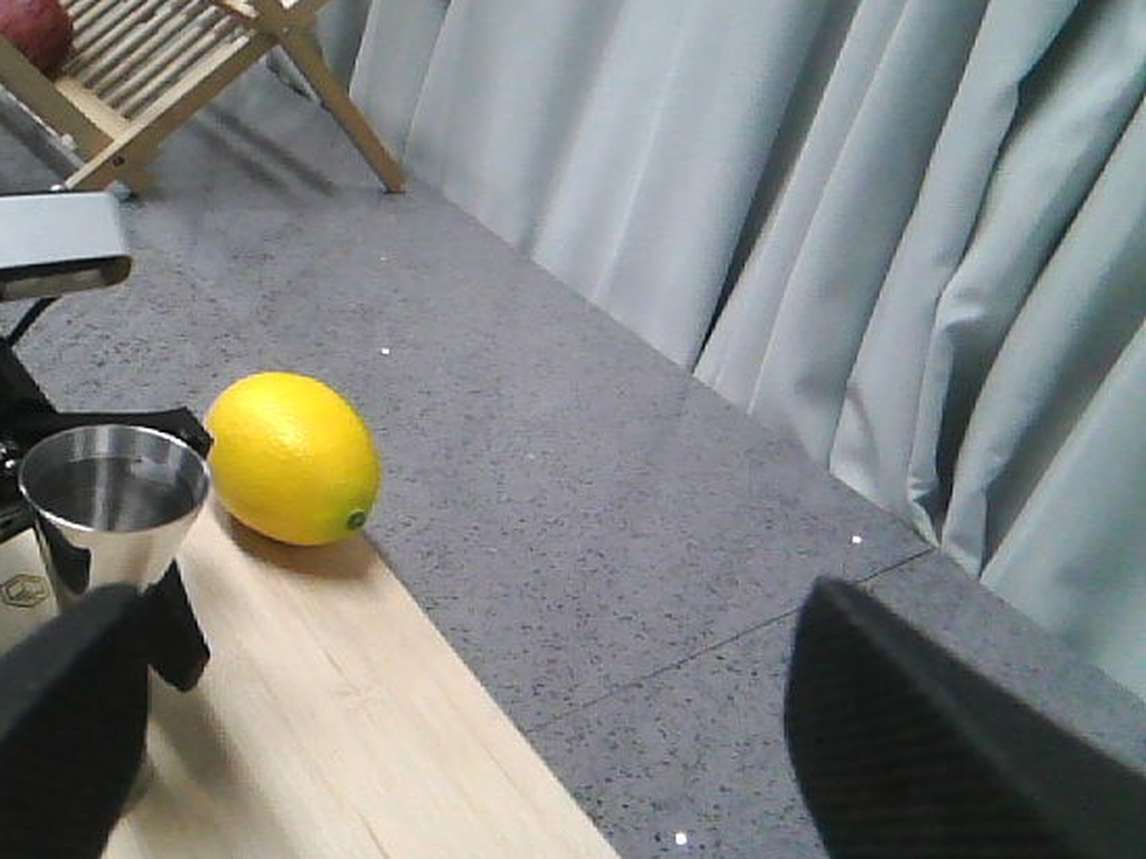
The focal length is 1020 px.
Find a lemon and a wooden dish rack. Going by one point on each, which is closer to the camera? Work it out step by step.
Lemon: pixel (296, 456), depth ≈ 39.8 cm
Wooden dish rack: pixel (171, 5), depth ≈ 80.9 cm
Depths: 39.8 < 80.9
Closer: lemon
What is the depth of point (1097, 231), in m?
0.51
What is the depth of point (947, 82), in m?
0.57
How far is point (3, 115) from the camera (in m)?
0.82
